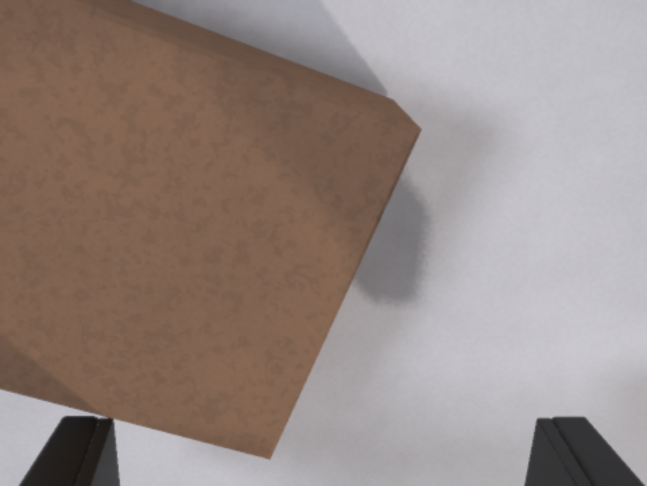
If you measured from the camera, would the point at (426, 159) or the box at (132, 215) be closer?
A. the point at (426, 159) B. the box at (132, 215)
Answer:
B. the box at (132, 215)
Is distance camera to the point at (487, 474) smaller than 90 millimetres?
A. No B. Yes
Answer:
A. No
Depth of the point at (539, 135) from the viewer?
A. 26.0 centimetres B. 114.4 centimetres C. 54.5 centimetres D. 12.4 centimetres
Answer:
D. 12.4 centimetres
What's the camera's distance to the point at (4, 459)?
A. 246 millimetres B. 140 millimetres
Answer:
B. 140 millimetres
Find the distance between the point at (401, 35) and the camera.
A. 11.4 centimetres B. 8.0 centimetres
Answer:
A. 11.4 centimetres
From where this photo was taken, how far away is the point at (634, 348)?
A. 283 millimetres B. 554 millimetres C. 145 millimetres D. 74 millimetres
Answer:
C. 145 millimetres
